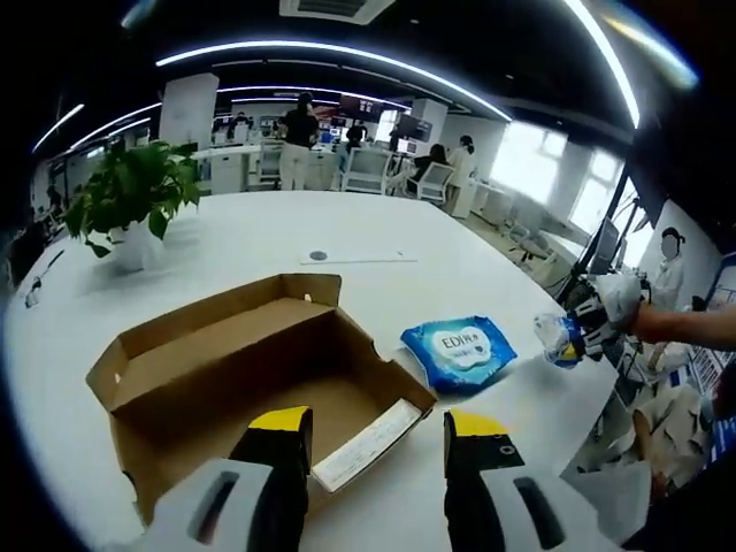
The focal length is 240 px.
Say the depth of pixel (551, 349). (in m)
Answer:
0.319 meters
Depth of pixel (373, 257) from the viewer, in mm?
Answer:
584 millimeters
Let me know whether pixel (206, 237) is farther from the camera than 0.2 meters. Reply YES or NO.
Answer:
YES
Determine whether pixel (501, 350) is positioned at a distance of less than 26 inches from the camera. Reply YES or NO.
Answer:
YES
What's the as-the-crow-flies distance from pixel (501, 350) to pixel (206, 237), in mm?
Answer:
722 millimeters
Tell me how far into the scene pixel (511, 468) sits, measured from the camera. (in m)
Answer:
0.060 meters
